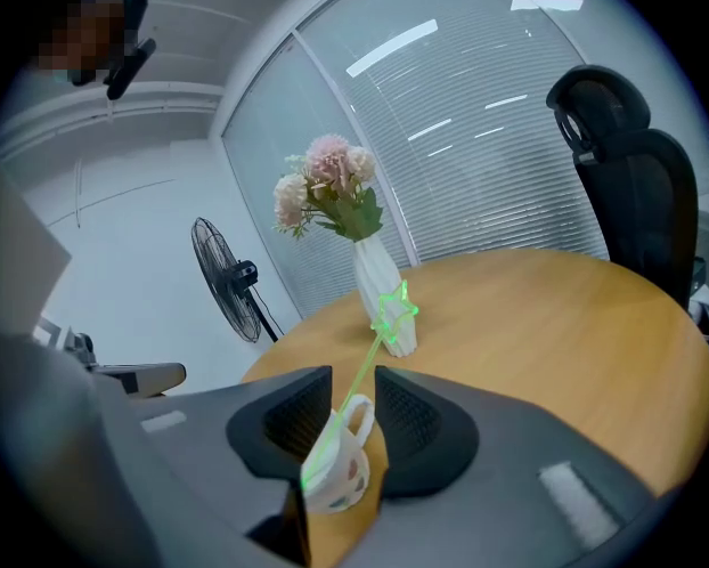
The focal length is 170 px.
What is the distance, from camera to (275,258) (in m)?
1.367

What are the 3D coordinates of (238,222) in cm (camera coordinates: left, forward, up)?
(102.2, 130.2, 53.6)

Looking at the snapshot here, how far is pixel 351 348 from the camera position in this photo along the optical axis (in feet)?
1.222

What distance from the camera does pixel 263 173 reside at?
1029mm

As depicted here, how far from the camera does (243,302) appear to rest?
3.190ft

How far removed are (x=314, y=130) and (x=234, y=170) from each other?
0.974 meters

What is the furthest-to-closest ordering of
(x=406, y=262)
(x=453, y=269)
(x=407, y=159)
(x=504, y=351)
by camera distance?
1. (x=406, y=262)
2. (x=407, y=159)
3. (x=453, y=269)
4. (x=504, y=351)

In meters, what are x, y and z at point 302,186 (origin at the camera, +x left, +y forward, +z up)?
(0.058, 0.172, 0.109)

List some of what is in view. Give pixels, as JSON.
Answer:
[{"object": "stick", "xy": [353, 389]}, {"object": "cup", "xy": [336, 460]}]

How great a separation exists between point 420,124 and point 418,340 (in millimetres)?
806

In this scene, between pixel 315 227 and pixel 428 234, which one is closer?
pixel 428 234

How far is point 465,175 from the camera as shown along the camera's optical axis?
54.6cm

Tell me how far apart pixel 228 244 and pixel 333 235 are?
95.9 centimetres

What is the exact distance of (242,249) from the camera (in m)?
1.294

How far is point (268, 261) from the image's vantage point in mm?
1422

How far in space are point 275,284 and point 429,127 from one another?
149.5 centimetres

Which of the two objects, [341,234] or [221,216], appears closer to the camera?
[341,234]

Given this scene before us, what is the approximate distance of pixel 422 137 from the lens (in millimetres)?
553
